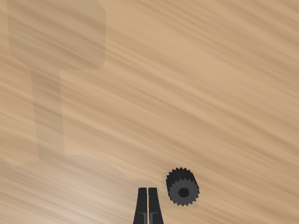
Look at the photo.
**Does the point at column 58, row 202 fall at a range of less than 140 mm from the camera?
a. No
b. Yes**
a

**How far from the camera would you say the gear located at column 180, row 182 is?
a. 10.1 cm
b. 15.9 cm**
b

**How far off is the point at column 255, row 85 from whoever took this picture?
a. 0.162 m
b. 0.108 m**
a

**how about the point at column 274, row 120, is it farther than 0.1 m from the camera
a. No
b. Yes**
b

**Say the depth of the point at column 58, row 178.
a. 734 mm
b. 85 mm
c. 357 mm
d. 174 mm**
d

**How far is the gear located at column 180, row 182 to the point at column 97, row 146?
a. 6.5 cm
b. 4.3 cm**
a

